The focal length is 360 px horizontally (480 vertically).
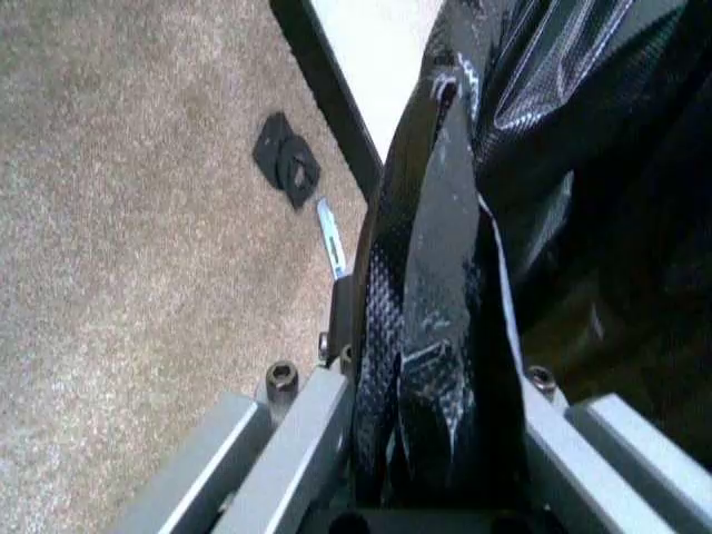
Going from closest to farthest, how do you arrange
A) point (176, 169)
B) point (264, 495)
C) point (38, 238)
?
point (264, 495) → point (38, 238) → point (176, 169)

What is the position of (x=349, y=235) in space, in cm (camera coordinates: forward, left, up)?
(49.7, 0.2, 3.6)

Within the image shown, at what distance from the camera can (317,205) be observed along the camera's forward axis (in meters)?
0.450

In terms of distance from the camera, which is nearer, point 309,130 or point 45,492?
point 45,492

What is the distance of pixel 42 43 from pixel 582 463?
1.147 ft

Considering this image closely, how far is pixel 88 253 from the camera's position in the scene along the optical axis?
0.901 feet

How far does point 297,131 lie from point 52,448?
1.031 feet

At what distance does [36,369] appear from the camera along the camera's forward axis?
9.95 inches

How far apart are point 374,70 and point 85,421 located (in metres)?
0.361

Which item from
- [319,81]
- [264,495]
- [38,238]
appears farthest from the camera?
[319,81]

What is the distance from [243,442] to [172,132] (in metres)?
0.304

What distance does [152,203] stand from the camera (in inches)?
12.16

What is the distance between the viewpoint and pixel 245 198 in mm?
375

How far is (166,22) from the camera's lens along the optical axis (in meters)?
0.310

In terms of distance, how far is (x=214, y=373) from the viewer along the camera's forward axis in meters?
0.353

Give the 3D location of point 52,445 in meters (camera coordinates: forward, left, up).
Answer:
(0.260, 0.217, -0.096)

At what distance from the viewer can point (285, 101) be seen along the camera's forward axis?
0.409 m

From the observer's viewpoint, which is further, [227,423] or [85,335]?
[85,335]

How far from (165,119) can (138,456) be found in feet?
0.716

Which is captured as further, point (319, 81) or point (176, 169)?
point (319, 81)

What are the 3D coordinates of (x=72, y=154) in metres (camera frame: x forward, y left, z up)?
(0.266, 0.207, 0.065)

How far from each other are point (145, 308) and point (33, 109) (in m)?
0.131

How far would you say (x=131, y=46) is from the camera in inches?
11.48
